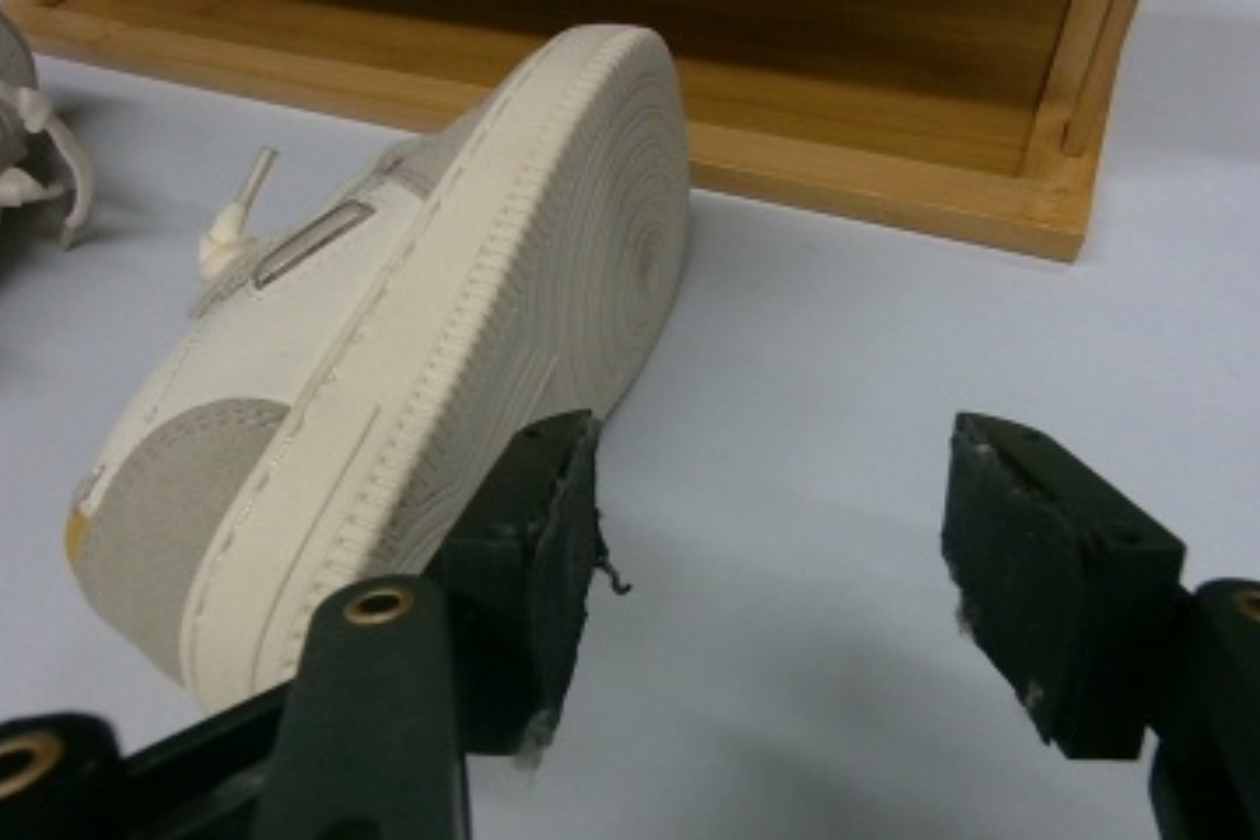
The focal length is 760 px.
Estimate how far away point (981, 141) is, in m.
0.23
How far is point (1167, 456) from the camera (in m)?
0.17
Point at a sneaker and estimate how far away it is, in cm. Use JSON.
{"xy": [446, 316], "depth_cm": 11.7}
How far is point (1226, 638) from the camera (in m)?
0.06
